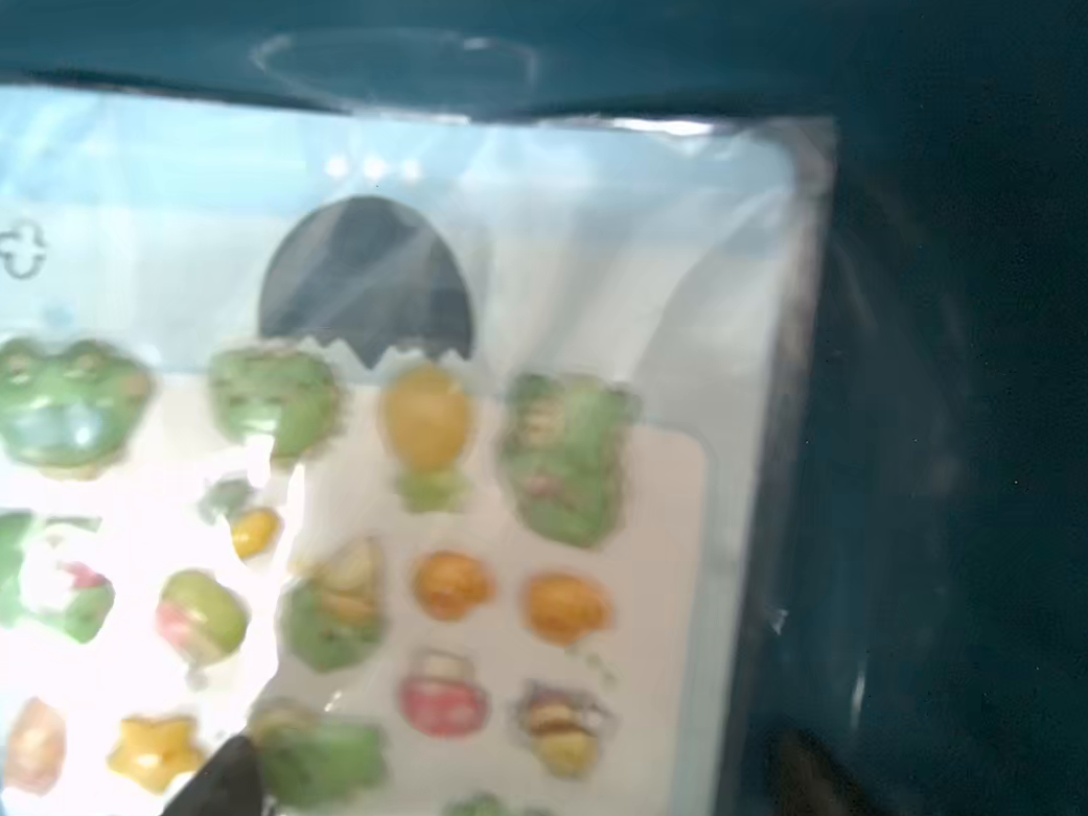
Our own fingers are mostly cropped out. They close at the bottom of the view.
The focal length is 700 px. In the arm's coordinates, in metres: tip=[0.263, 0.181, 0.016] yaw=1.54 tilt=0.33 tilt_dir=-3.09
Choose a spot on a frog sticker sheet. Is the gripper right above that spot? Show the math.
Frog sticker sheet: at (376, 466)
Spot straight below the gripper: (528, 774)
Error right in the image ≈ -0.020 m
Error up in the image ≈ 0.040 m
Image right, in the arm's axes = (cos(yaw), sin(yaw)) = (cos(1.54), sin(1.54)) = (0.031, 1.000)
Image up, in the arm's axes = (-sin(yaw), cos(yaw)) = (-1.000, 0.031)
Move = error right × image right + error up × image up = -0.020 × (0.031, 1.000) + 0.040 × (-1.000, 0.031) = (-0.041, -0.019) m
New position = tip + move = (0.263, 0.181) + (-0.041, -0.019) = (0.222, 0.162) m
Length of the move = √((-0.041)² + (-0.019)²) = 0.045 m
Lined up (within 0.02 m)? 0.045 ≥ 0.02, so no
